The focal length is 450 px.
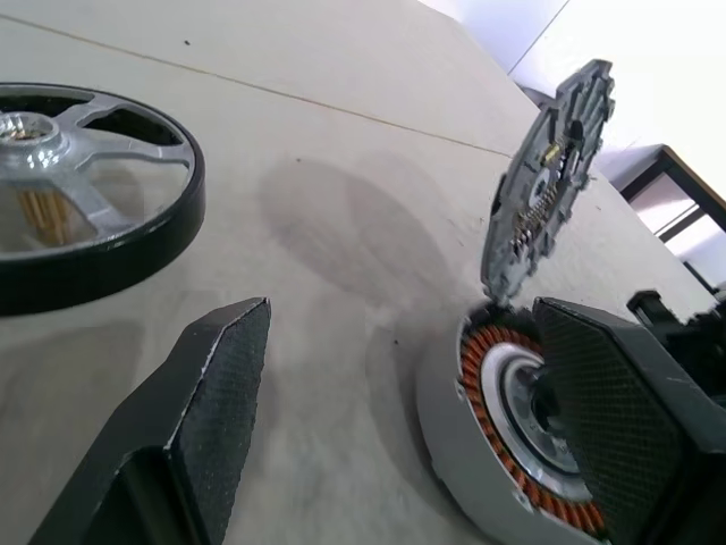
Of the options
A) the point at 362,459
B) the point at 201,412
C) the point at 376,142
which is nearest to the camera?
the point at 201,412

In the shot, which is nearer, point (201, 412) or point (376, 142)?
point (201, 412)

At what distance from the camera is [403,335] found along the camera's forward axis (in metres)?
0.19

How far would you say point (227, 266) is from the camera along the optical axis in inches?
6.47

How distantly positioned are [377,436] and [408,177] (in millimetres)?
182

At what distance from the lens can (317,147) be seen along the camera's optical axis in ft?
0.83

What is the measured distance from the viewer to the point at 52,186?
111 millimetres

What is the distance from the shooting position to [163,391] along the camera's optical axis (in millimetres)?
63

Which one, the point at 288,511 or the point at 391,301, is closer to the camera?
the point at 288,511

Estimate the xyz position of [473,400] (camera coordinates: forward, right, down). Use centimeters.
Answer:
(14.9, 3.7, 4.2)

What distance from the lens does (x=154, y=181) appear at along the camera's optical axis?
6.69 inches

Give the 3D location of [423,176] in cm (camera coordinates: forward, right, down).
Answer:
(30.1, 4.1, -6.8)

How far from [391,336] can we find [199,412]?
0.13 metres

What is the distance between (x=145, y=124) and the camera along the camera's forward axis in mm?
140

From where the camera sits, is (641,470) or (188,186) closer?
(641,470)

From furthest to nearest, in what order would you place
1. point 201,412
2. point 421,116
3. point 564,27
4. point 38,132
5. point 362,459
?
1. point 564,27
2. point 421,116
3. point 362,459
4. point 38,132
5. point 201,412

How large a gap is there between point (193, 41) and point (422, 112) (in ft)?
0.64

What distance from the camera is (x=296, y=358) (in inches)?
6.14

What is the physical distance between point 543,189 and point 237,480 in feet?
0.46

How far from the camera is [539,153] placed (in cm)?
14.6

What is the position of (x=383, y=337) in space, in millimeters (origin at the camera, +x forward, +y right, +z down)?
(186, 9, 26)

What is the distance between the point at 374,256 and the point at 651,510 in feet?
0.54

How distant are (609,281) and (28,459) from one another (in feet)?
1.30
